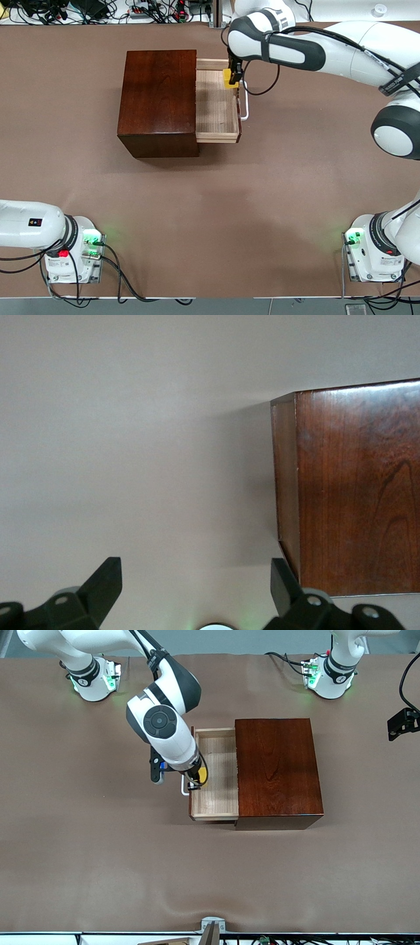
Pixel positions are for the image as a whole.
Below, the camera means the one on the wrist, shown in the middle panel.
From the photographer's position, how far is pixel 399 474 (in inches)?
14.94

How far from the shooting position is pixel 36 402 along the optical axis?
1.971 feet

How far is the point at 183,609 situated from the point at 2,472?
594 millimetres

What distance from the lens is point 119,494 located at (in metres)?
0.640

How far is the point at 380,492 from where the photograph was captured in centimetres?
38.6

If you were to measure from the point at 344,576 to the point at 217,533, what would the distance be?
1.010 ft

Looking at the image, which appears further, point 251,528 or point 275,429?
point 251,528

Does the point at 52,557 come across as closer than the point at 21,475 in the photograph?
No

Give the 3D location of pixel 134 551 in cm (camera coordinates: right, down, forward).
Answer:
(-20.5, 20.2, 67.2)

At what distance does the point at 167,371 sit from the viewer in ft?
1.865

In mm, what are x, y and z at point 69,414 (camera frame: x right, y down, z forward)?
(-339, -145, 603)

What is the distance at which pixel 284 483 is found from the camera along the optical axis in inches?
19.75

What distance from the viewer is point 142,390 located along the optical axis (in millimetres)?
581

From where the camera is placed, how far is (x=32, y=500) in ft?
2.157

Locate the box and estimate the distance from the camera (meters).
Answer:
(353, 492), 0.387 meters

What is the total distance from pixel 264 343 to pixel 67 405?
47.2 centimetres

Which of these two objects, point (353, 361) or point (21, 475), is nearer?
point (353, 361)

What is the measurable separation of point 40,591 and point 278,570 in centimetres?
83.0
